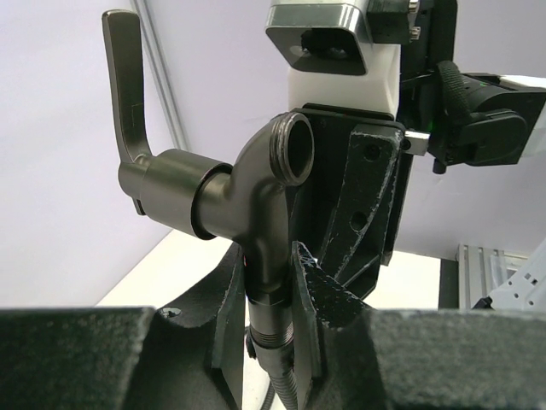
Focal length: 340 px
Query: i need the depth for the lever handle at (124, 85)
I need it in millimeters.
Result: 119
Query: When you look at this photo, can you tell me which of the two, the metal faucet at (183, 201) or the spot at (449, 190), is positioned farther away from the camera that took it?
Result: spot at (449, 190)
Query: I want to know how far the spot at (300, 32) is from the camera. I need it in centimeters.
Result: 14.1
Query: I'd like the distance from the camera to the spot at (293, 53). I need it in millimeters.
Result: 161
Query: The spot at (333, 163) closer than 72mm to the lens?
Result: No
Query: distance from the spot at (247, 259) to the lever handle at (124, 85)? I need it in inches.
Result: 3.0
